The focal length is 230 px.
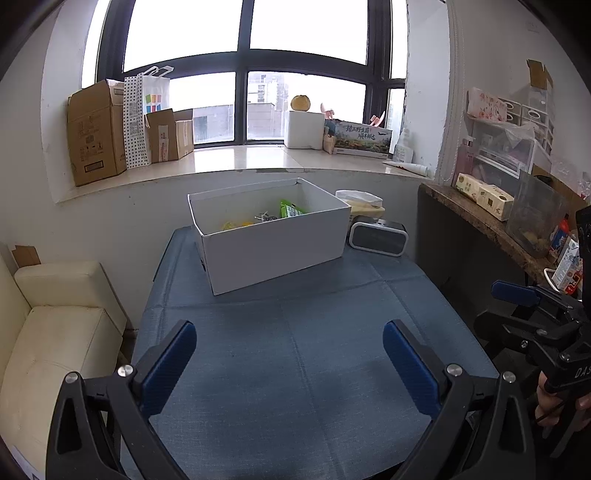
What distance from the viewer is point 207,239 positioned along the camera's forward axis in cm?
31.5

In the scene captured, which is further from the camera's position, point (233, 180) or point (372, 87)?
point (372, 87)

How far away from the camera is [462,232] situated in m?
0.96

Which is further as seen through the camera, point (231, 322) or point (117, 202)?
point (117, 202)

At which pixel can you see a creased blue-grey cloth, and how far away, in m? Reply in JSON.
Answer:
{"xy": [303, 351], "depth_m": 0.302}

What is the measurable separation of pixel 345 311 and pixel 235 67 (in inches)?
45.52

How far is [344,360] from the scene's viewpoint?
0.29 meters

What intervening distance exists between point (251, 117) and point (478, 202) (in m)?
1.10

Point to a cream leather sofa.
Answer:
(55, 332)

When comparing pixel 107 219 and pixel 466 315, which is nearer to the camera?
pixel 107 219

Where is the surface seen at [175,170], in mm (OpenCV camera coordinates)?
(-372, -273, 623)

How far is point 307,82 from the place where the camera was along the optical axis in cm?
93.8

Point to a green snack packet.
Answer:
[290, 211]

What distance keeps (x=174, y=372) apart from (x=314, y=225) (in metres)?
0.36

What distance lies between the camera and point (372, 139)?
2.984 ft

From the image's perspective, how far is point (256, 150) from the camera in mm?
890

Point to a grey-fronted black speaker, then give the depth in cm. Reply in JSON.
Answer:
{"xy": [379, 238], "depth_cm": 49.6}

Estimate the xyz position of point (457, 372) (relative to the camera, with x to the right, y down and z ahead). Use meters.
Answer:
(0.064, 0.045, 0.061)

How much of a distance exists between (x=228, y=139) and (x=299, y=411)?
46.44 inches

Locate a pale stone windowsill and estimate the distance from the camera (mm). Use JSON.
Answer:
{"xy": [240, 159], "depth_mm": 717}

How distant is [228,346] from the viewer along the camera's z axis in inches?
11.73

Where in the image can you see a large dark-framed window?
(244, 70)

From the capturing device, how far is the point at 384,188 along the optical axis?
0.73 m
